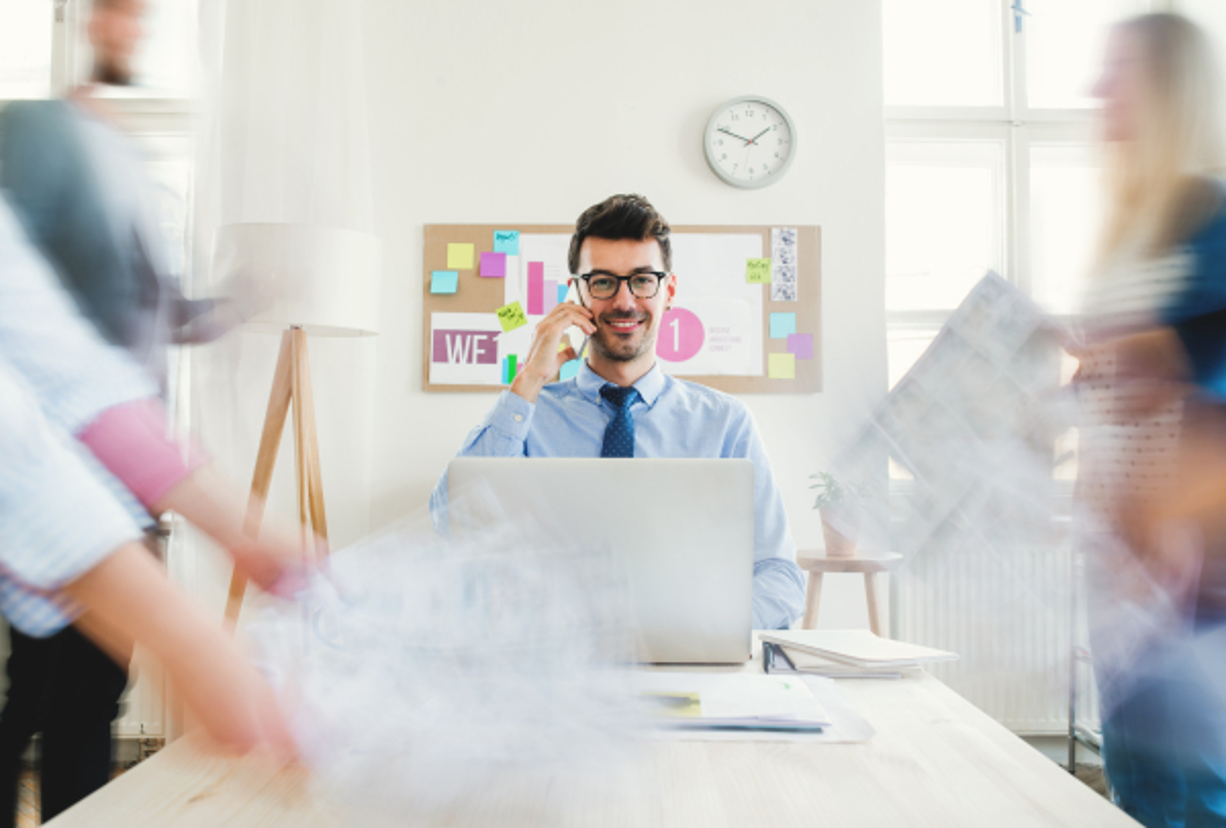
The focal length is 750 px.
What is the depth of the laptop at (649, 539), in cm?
90.3
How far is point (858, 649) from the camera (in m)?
0.994
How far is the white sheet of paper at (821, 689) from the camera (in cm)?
73.8
